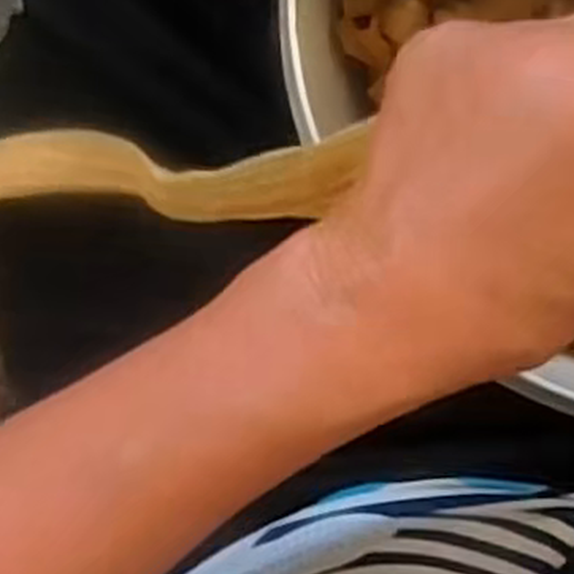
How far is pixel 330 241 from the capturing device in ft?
0.839

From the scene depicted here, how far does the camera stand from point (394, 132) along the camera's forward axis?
256 millimetres

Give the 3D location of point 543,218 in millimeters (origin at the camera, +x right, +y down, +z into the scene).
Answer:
(57, -15, 226)

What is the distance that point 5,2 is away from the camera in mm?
386

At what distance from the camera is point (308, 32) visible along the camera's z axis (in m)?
0.373

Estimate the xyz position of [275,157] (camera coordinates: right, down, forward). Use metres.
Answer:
(-0.003, -0.038, 0.305)

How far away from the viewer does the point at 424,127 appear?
24.9 cm

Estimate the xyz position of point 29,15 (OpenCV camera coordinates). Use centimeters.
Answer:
(-9.8, -10.5, 40.3)

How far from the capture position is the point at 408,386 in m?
0.246

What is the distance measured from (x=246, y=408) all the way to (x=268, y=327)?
0.065 feet

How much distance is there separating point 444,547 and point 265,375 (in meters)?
0.099

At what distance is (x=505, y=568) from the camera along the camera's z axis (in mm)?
297

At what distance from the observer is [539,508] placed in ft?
1.049

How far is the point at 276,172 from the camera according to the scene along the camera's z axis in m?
0.306
